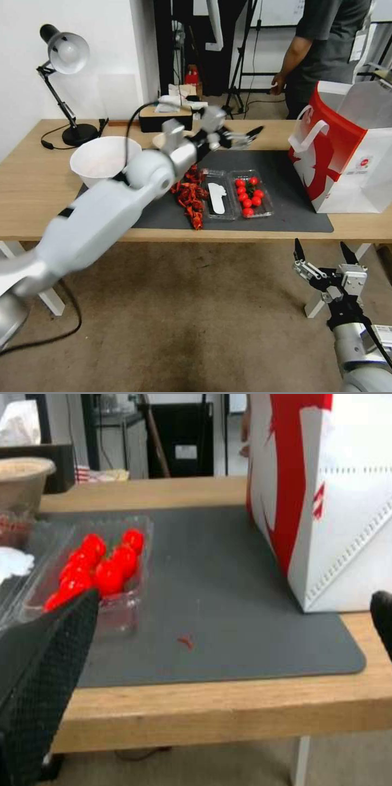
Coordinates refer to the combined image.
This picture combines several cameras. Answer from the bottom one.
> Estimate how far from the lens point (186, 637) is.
0.281 m.
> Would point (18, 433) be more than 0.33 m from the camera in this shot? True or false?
True.
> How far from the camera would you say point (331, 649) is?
0.258 m.
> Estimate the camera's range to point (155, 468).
2.791 m.
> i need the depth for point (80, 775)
1.165 m.
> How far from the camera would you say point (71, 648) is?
0.096 m.
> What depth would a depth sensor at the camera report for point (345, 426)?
0.248 m.
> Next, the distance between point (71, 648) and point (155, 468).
2.822 m.
